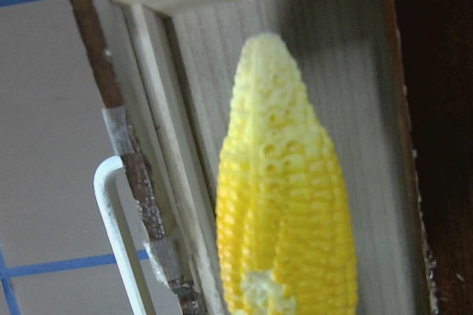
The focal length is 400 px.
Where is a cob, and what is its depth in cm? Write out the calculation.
Location: (285, 256)
Edges: (216, 224), (351, 220)
Size in the image = √((351 − 216)² + (224 − 220)²) = 135 px
Physical size ≈ 4.2 cm
Depth = focal length × physical size ÷ size in the image = 400 × 4.2 ÷ 135 = 12.4 cm
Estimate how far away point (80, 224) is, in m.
0.382
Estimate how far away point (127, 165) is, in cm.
16.7
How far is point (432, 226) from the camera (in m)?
0.160
